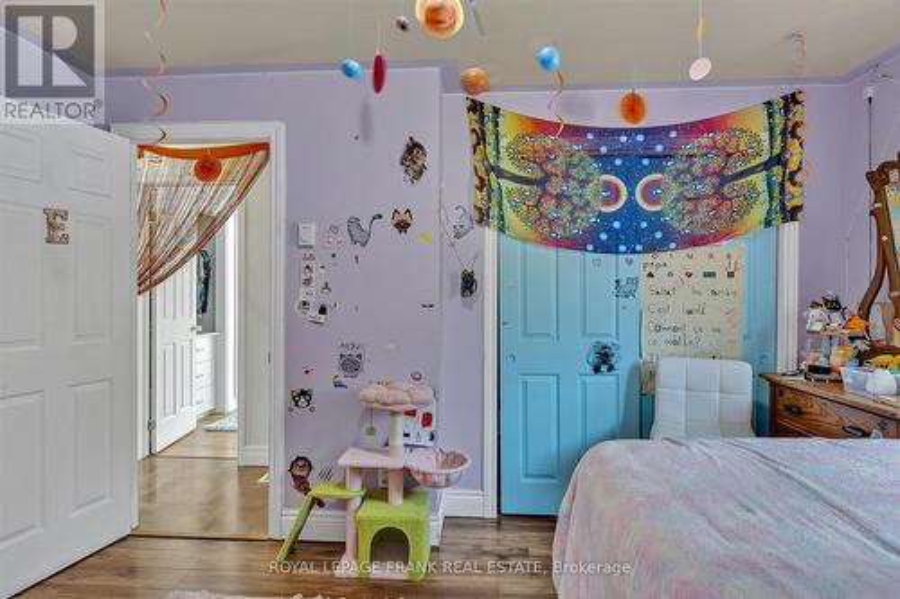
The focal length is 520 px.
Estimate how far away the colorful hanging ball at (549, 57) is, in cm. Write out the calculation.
Edge pixels: (550, 45), (550, 72)
Actual span ≈ 8.5 cm
Span in pixels = 72 - 45 = 27 px
Distance = focal length × actual span / span in pixels = 520 × 8.5 / 27 = 163.7 cm
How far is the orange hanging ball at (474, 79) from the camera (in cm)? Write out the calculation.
Edge pixels: (460, 81), (489, 81)
Actual span ≈ 10.8 cm
Span in pixels = 489 - 460 = 29 px
Distance = focal length × actual span / span in pixels = 520 × 10.8 / 29 = 193.7 cm
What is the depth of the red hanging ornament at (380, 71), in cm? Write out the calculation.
Edge pixels: (379, 53), (378, 94)
Actual span ≈ 13.1 cm
Span in pixels = √((379 - 378)² + (94 - 53)²) = 41 px
Distance = focal length × actual span / span in pixels = 520 × 13.1 / 41 = 166.1 cm
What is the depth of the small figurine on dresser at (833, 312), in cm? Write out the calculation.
Edge pixels: (828, 292), (841, 328)
Actual span ≈ 20.2 cm
Span in pixels = √((841 - 828)² + (328 - 292)²) = 38 px
Distance = focal length × actual span / span in pixels = 520 × 20.2 / 38 = 276.4 cm
